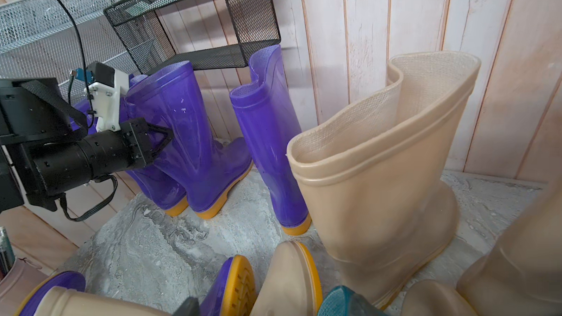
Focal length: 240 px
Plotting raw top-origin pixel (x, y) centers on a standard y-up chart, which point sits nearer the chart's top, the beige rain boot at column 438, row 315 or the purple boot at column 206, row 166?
The beige rain boot.

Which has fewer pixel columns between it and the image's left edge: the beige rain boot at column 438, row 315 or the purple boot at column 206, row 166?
The purple boot.

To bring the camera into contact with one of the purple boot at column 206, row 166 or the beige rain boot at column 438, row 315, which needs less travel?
The beige rain boot.

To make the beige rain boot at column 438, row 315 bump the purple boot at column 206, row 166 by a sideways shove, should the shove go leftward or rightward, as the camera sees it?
Leftward.

